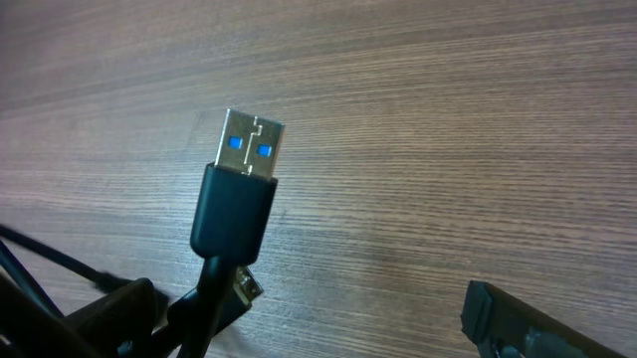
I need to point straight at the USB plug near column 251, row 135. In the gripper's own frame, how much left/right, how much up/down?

It's 0.018 m left and 0.043 m up.

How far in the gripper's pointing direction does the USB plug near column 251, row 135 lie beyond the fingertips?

About 0.018 m along the axis.

